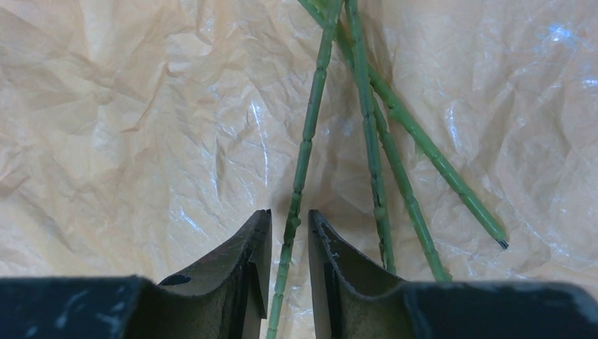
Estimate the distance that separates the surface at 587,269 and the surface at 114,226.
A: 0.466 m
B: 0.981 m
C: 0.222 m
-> C
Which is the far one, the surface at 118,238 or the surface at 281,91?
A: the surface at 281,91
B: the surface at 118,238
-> B
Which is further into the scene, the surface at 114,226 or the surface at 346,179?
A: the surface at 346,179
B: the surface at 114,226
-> B
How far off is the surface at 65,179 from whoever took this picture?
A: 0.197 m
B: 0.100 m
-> A
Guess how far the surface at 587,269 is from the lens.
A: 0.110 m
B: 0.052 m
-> A
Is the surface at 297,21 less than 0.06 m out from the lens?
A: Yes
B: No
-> B
